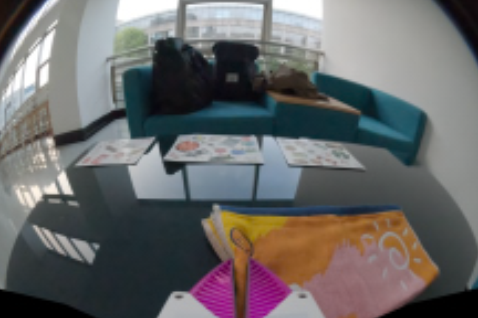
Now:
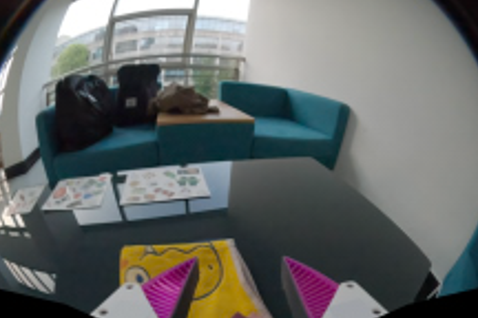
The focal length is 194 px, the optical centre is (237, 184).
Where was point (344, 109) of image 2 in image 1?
[422, 115]
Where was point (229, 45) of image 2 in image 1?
[306, 38]
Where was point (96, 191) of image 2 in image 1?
[246, 149]
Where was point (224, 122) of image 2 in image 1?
[335, 110]
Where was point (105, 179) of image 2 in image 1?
[251, 140]
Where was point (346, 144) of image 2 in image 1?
[423, 149]
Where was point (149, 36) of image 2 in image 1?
[225, 21]
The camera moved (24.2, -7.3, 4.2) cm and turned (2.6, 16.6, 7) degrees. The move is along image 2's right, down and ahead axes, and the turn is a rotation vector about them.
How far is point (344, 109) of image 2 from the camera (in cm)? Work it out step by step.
Same point in image 1: (422, 115)
Lens distortion: too large to triangulate
Estimated depth ≈ 101.7 cm
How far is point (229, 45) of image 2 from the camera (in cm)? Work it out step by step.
Same point in image 1: (306, 38)
Lens distortion: too large to triangulate
Estimated depth ≈ 237.1 cm
